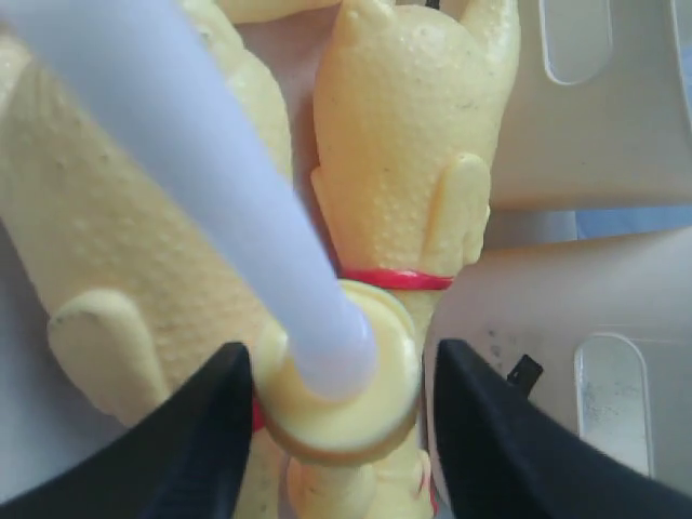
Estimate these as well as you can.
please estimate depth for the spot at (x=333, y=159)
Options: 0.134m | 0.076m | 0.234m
0.234m
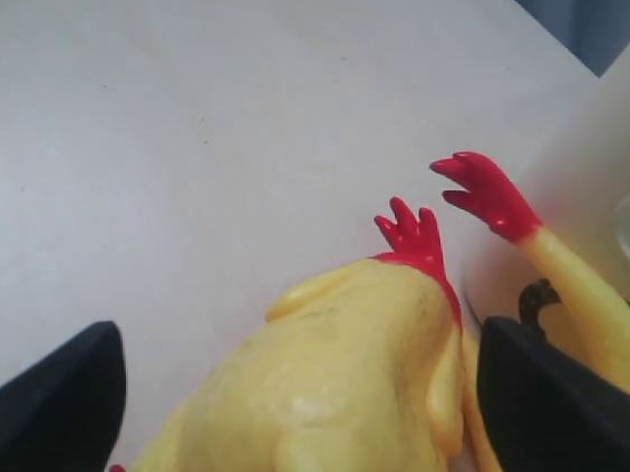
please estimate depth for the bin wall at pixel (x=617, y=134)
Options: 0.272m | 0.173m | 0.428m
0.173m
